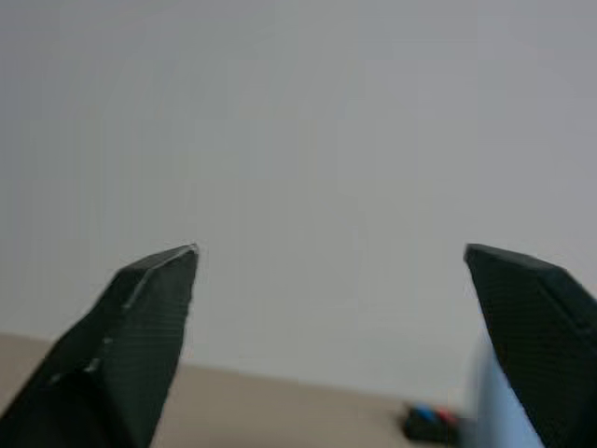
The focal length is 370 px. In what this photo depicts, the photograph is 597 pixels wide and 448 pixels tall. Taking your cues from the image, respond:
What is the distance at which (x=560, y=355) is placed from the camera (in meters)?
0.064

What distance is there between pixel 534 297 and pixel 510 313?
0.011m

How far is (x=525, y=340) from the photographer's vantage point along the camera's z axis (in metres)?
0.074

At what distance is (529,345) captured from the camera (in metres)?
0.073

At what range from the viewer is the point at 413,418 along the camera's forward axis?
55.4cm

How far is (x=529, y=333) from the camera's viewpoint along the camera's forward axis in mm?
73

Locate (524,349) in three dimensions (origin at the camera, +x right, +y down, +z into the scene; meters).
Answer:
(0.046, 0.025, 0.075)

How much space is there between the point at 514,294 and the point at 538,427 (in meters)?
0.026

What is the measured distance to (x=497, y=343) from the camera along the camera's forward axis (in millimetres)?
86

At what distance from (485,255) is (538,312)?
24 mm

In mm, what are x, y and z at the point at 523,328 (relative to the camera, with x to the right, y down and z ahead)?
(46, 21, 75)

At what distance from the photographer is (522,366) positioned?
0.075m

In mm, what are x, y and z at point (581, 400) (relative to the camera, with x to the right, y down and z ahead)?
(47, 29, 61)

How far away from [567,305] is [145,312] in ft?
0.246

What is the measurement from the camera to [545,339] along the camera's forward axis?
0.068m

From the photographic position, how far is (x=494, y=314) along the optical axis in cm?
8.8
